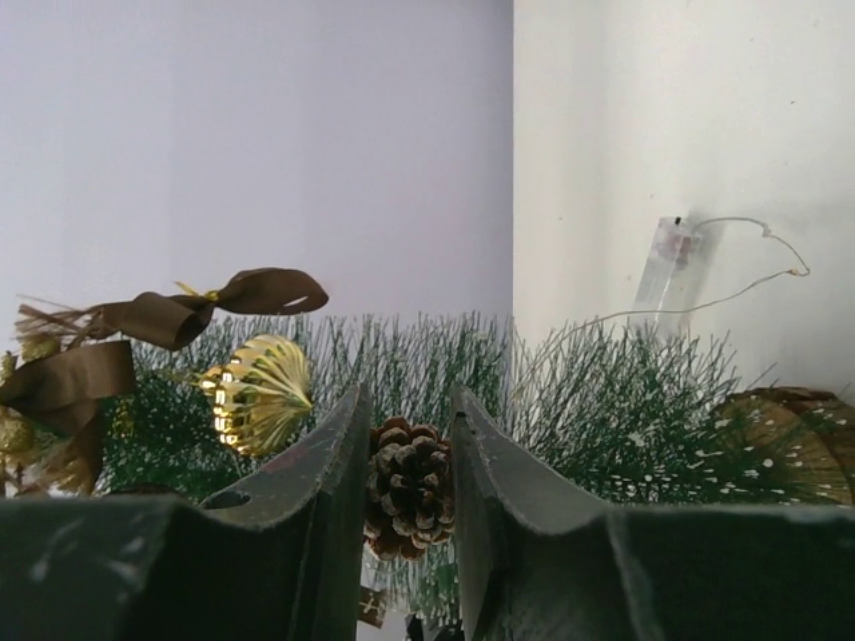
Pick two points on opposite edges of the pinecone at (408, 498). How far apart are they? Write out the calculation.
Real size: about 3.2 cm
Edge pixels: (408, 425), (408, 558)
Size in pixels = 558 - 425 = 133 px
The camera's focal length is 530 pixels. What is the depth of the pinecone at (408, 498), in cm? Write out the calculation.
Depth = focal length * real size / size in pixels = 530 * 3.2 / 133 = 12.8 cm
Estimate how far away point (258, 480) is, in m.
0.082
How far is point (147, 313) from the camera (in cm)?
18.3
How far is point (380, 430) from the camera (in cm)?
13.7
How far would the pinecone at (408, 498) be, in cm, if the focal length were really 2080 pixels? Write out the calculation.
Depth = focal length * real size / size in pixels = 2080 * 3.2 / 133 = 50.0 cm
